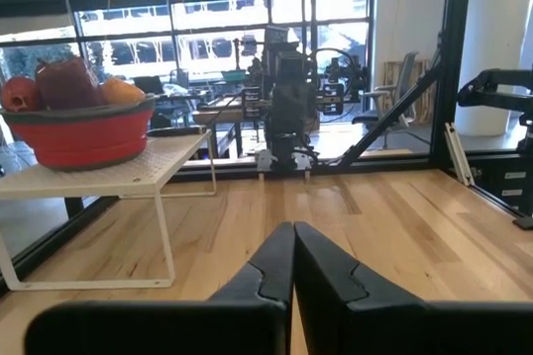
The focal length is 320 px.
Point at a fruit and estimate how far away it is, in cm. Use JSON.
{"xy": [20, 91], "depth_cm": 37.2}
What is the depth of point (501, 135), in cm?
358.8
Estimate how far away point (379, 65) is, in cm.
425.0
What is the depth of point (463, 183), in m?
0.65
